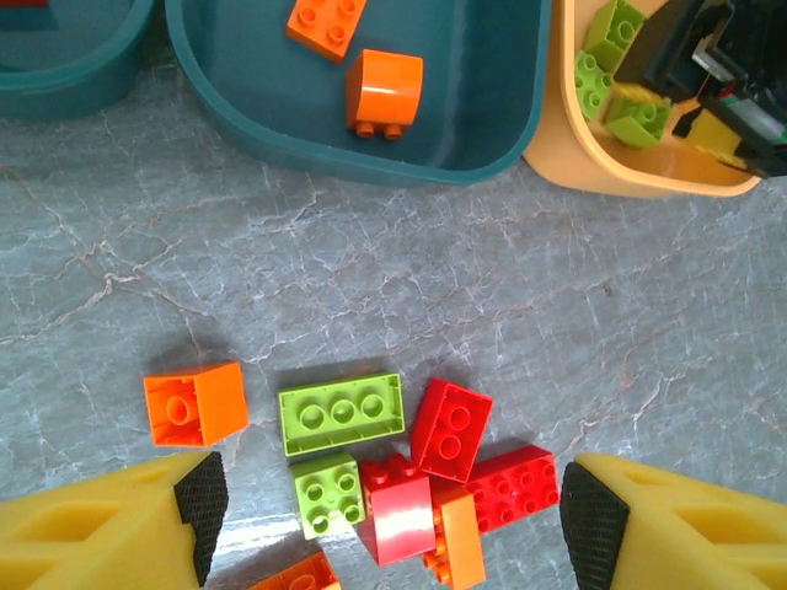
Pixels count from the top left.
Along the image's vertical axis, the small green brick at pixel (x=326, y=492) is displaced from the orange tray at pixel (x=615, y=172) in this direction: down.
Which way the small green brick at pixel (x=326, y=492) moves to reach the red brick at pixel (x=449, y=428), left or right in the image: right.
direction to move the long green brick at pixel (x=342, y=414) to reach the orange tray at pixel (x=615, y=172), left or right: right
